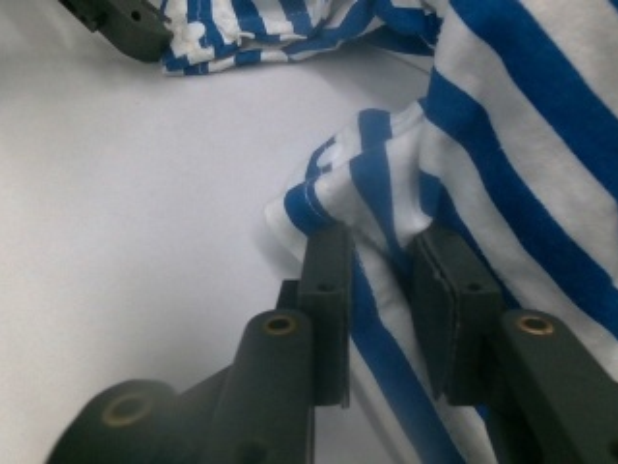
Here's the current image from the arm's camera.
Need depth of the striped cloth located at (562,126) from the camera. around 6.7 cm
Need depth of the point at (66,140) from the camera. around 14.8 cm
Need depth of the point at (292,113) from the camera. around 13.8 cm
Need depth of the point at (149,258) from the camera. around 12.5 cm
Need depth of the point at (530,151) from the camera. around 7.0 cm
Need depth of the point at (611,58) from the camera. around 6.0 cm
